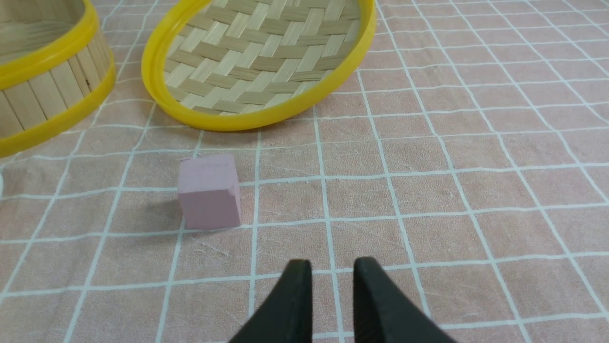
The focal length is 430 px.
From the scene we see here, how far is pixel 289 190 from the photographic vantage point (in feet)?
1.000

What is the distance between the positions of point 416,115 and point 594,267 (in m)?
0.175

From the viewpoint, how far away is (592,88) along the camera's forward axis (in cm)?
39.2

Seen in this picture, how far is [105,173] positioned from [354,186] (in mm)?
185

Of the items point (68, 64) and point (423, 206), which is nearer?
point (423, 206)

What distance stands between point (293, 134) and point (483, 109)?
16.6 cm

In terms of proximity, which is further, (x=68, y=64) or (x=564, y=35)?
(x=564, y=35)

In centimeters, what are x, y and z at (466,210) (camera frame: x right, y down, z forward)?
(10.1, 2.0, 28.7)

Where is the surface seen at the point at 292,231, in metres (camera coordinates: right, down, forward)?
(-0.014, 0.033, 0.278)

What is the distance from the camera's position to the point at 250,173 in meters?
0.320

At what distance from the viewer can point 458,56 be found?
17.47 inches

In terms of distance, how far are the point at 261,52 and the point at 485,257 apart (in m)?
0.280

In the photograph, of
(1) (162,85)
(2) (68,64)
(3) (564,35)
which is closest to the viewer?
(2) (68,64)

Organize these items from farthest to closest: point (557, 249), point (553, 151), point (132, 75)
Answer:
1. point (132, 75)
2. point (553, 151)
3. point (557, 249)

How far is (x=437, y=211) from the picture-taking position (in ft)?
0.941

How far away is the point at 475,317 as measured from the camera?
0.231 meters

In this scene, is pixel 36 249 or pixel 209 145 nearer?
pixel 36 249

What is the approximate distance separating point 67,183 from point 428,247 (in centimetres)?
25.9

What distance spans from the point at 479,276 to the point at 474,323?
31mm

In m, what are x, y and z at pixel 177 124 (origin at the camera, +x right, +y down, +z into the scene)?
(-0.116, -0.047, 0.369)

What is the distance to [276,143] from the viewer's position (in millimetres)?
345

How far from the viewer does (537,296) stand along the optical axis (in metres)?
0.239

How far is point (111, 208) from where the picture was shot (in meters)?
0.297
